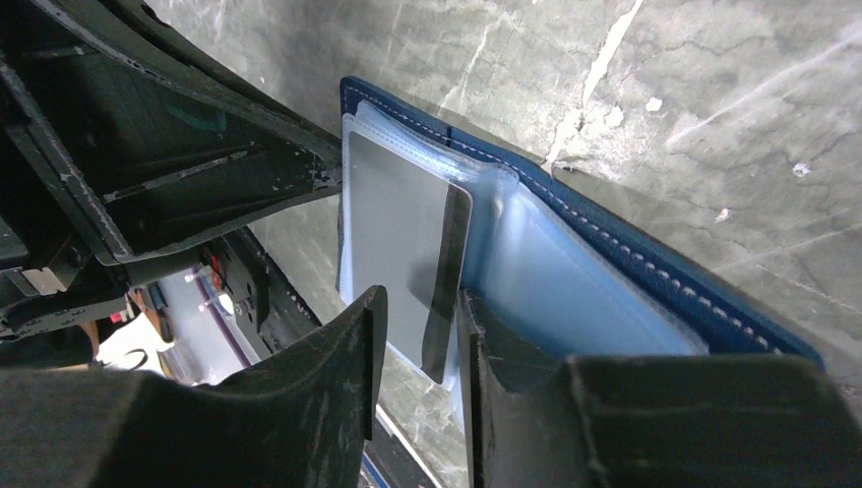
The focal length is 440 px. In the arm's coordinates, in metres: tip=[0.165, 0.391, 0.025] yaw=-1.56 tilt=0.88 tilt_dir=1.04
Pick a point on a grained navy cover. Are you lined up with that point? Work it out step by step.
Grained navy cover: at (737, 330)
Going straight down, the gripper lands at: (432, 291)
Gap right in the image ≈ 0.085 m
Gap up in the image ≈ 0.025 m (measured parallel to the ground, though from here the point appears below the landing spot)
Image right, in the arm's axes = (cos(yaw), sin(yaw)) = (cos(-1.56), sin(-1.56)) = (0.011, -1.000)
Image up, in the arm's axes = (-sin(yaw), cos(yaw)) = (1.000, 0.011)
Move = gap right * image right + gap up * image up = 0.085 * (0.011, -1.000) + 0.025 * (1.000, 0.011) = (0.026, -0.085) m
New position = tip + move = (0.165, 0.391) + (0.026, -0.085) = (0.191, 0.306) m
Length of the move = sqrt(0.026^2 + (-0.085)^2) = 0.089 m
Lined up (within 0.02 m)? 0.089 >= 0.02, so no
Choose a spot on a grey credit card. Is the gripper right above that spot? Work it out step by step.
Grey credit card: at (411, 207)
Going straight down, the gripper lands at: (432, 291)
Gap right in the image ≈ -0.008 m
Gap up in the image ≈ 0.029 m
Image right, in the arm's axes = (cos(yaw), sin(yaw)) = (cos(-1.56), sin(-1.56)) = (0.011, -1.000)
Image up, in the arm's axes = (-sin(yaw), cos(yaw)) = (1.000, 0.011)
Move = gap right * image right + gap up * image up = -0.008 * (0.011, -1.000) + 0.029 * (1.000, 0.011) = (0.029, 0.008) m
New position = tip + move = (0.165, 0.391) + (0.029, 0.008) = (0.194, 0.399) m
Length of the move = sqrt(0.029^2 + 0.008^2) = 0.030 m
Lined up (within 0.02 m)? 0.030 >= 0.02, so no
